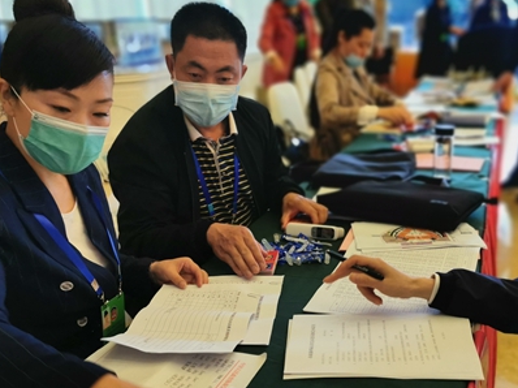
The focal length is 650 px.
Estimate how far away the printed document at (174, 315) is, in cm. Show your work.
Edges: (106, 338), (244, 338)
Actual size ≈ 24.7 cm
Size in the image = 244 − 106 = 138 px
Depth = focal length × actual size ÷ size in the image = 650 × 24.7 ÷ 138 = 116.3 cm
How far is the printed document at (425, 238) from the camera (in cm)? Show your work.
Edges: (353, 236), (480, 236)
Actual size ≈ 30.9 cm
Size in the image = 480 − 353 = 127 px
Depth = focal length × actual size ÷ size in the image = 650 × 30.9 ÷ 127 = 158.1 cm
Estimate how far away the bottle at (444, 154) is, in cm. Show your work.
Edges: (451, 124), (446, 184)
Actual size ≈ 19.1 cm
Size in the image = √((451 − 446)² + (184 − 124)²) = 60 px
Depth = focal length × actual size ÷ size in the image = 650 × 19.1 ÷ 60 = 206.9 cm
